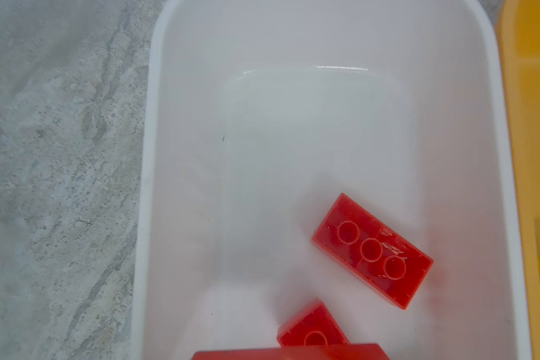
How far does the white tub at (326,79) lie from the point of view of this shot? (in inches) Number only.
7.5

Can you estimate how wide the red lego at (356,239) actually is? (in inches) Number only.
1.3

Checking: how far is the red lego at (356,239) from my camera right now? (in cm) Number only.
16.0

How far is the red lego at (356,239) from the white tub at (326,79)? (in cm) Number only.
10.8

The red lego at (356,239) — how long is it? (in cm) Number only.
6.4

